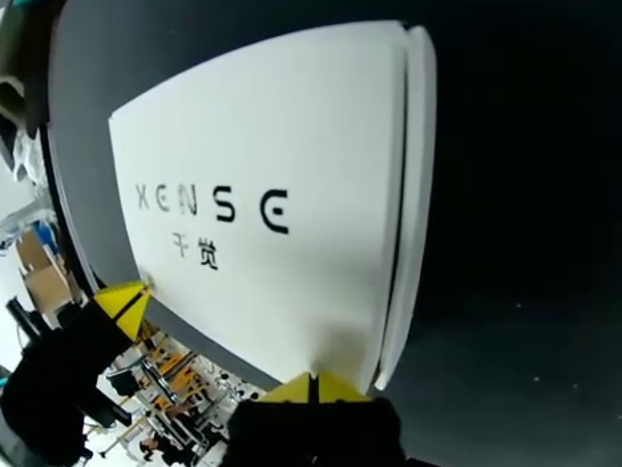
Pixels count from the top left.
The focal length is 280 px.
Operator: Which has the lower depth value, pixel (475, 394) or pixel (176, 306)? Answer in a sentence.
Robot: From the camera's viewpoint, the closer of pixel (475, 394) and pixel (176, 306) is pixel (475, 394).
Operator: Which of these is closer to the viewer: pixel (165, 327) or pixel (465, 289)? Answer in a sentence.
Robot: Weighing pixel (165, 327) against pixel (465, 289) for camera distance, the nearer is pixel (465, 289).
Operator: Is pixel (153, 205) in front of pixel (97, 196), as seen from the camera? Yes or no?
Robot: yes
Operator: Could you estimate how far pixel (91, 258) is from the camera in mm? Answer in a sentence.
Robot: The camera is separated from pixel (91, 258) by 489 millimetres.
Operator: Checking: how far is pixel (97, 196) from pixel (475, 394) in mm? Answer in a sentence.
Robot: A straight line from pixel (97, 196) to pixel (475, 394) would be 481 millimetres long.
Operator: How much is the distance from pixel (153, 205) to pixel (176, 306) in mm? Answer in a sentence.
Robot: Pixel (176, 306) lies at a distance from pixel (153, 205) of about 67 millimetres.
